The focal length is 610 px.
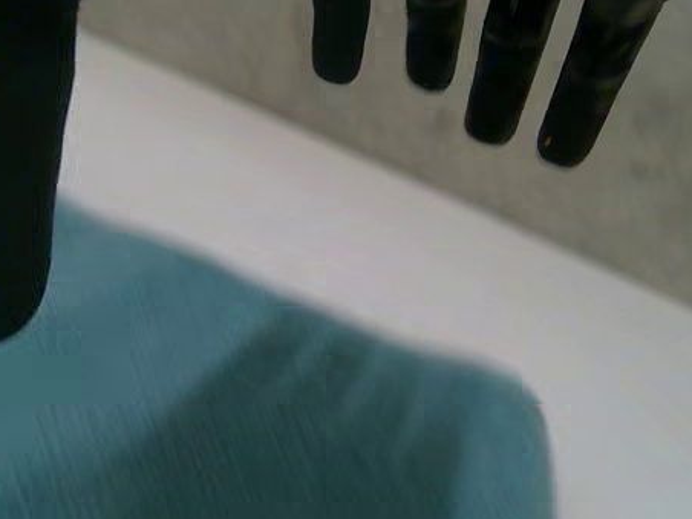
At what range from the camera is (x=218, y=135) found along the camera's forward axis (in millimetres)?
607

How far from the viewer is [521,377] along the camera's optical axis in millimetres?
421

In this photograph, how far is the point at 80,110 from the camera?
543 mm

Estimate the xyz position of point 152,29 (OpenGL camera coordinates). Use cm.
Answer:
(-23.4, 27.7, -72.4)

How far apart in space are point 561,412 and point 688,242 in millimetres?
319

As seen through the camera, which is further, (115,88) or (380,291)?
(115,88)

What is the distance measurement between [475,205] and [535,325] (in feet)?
0.69

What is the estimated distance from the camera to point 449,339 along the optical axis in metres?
0.43

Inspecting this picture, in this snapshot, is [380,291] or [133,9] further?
[133,9]

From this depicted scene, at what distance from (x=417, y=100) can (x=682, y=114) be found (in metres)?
0.26

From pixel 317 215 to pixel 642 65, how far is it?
13.48 inches

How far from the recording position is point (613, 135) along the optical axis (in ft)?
2.00

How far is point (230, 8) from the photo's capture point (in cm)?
68.7

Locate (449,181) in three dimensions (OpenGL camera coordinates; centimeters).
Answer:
(11.3, 8.5, -67.3)

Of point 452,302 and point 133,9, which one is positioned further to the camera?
point 133,9

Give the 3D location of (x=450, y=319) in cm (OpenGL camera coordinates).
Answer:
(7.9, -4.5, -45.9)

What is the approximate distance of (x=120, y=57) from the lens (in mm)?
709

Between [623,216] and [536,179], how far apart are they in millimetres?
95

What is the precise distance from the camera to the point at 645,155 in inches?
23.89

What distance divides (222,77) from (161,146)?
0.21 metres

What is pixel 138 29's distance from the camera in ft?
2.39
